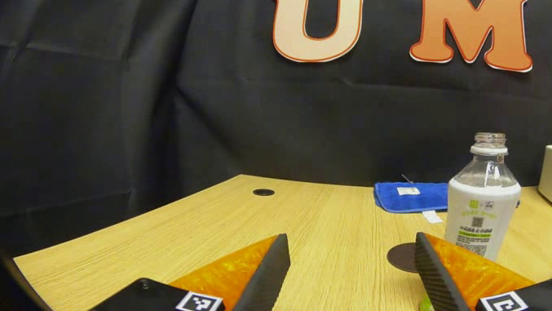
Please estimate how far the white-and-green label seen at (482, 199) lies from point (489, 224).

0.9 in.

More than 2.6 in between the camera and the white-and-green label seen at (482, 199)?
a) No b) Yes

b

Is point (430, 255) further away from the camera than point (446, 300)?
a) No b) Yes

b

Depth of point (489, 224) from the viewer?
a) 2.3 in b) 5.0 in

b

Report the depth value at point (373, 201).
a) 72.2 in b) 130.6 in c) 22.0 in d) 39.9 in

c

